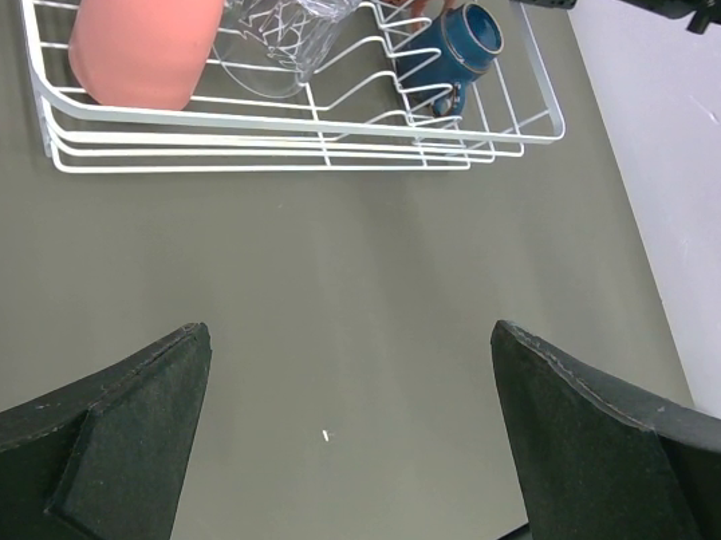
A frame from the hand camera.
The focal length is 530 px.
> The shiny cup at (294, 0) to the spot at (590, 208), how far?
roughly 488 millimetres
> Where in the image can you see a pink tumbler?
(146, 20)
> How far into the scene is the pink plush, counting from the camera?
I don't see the pink plush anywhere in the frame.
